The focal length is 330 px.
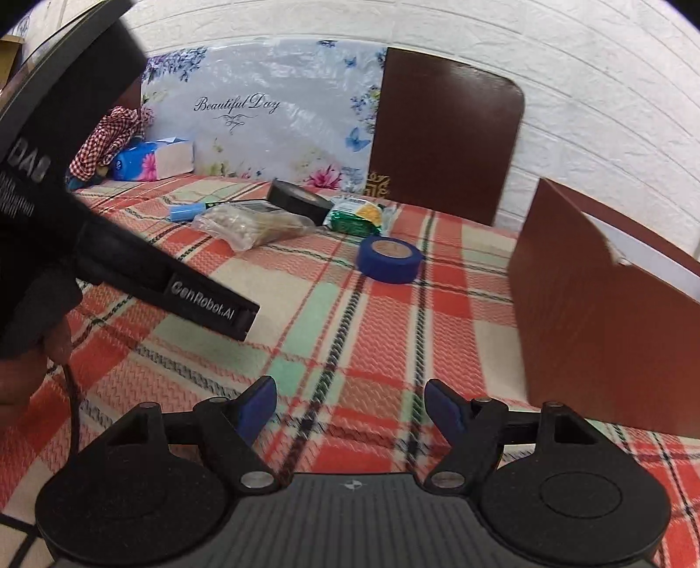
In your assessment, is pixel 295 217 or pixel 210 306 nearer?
pixel 210 306

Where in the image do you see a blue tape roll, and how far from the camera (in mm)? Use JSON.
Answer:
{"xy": [389, 258], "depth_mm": 262}

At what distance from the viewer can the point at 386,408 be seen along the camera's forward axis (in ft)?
0.514

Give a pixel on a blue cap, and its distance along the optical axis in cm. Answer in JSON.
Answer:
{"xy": [188, 212], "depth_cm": 29.8}

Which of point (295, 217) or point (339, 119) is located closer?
point (295, 217)

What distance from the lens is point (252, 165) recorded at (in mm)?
481

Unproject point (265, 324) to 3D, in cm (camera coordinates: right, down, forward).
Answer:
(-5.6, 1.2, 19.4)

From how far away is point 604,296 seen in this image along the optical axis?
0.412 feet

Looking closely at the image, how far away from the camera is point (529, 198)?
444 millimetres

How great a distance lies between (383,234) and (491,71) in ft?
1.023

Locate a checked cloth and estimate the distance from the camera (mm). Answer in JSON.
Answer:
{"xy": [109, 140], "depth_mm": 385}

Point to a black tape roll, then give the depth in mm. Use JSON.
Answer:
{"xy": [299, 201], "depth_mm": 310}

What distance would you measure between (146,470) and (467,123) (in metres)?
0.492

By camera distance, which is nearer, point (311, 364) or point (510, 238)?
point (311, 364)

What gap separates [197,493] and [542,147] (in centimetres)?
54.8

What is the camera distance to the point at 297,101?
416mm

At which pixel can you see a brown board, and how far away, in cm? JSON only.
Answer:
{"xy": [442, 130], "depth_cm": 40.3}

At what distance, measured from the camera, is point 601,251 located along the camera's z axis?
0.407 ft

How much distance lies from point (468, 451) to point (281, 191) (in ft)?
1.008

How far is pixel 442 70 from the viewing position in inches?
14.04

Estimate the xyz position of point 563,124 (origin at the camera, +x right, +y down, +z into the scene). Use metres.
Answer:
(0.321, -0.281, 0.366)

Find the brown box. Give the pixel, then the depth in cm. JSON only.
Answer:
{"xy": [603, 315], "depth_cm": 13.1}

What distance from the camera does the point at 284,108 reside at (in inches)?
16.69
